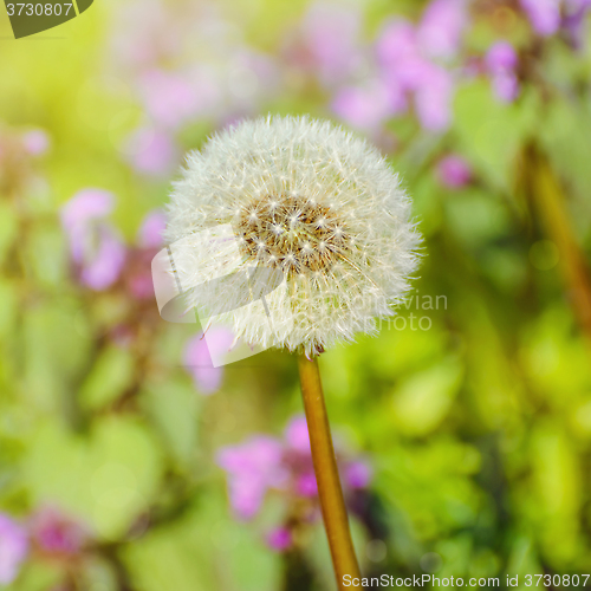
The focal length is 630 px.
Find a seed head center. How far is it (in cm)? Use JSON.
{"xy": [292, 234], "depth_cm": 9.7}
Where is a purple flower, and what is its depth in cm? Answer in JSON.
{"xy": [415, 75], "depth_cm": 17.4}
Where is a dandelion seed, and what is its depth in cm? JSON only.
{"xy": [303, 226], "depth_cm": 9.7}
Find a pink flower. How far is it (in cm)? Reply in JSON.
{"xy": [283, 472], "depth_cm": 15.9}
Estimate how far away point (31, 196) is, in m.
0.162
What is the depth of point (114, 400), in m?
0.161
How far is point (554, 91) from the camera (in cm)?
16.6
